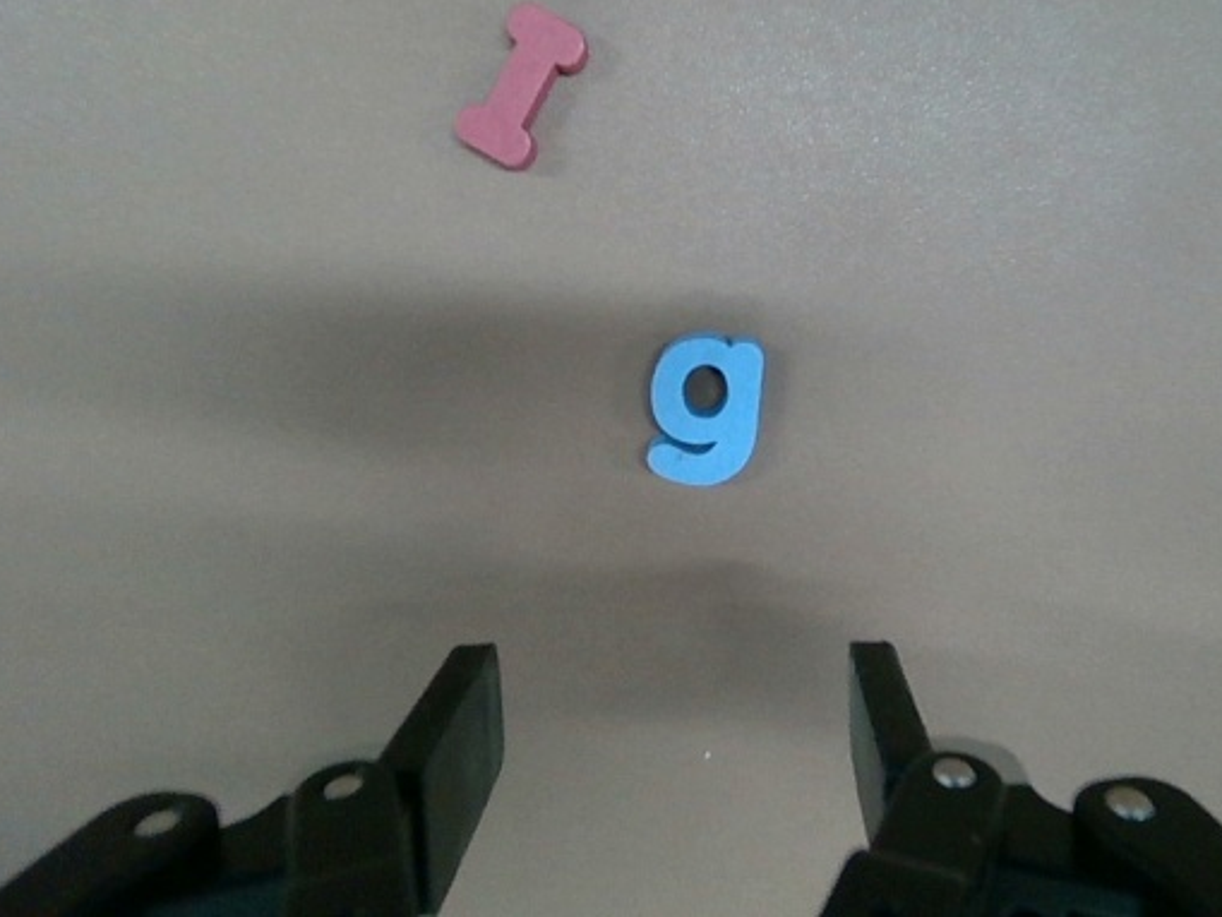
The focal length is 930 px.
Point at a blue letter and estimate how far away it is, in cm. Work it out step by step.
Location: (707, 447)
Endpoints: (697, 483), (711, 335)
Span in pixels = sqrt((711 - 697)**2 + (483 - 335)**2) = 149 px
Physical span ~ 3.2 cm
Distance = focal length * physical span / span in pixels = 930 * 3.2 / 149 = 20.0 cm
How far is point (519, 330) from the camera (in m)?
0.203
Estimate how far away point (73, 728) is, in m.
0.210
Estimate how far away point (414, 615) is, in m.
0.210
